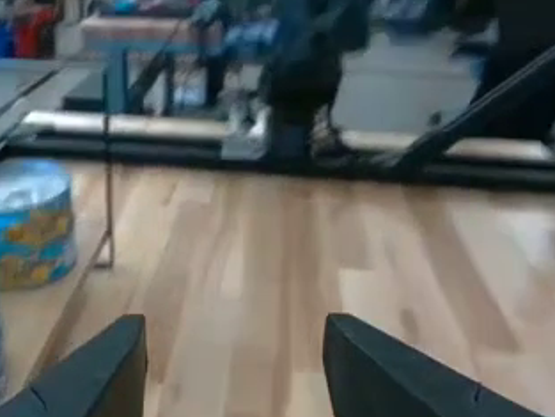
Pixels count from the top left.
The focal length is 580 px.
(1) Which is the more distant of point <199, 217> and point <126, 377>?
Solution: Point <199, 217>
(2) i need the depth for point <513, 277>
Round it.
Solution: 56 cm
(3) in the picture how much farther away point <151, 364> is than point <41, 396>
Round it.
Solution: 34 cm
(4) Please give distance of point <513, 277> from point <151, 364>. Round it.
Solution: 35 cm
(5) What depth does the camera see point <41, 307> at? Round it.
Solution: 38 cm
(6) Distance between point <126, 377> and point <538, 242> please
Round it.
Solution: 62 cm
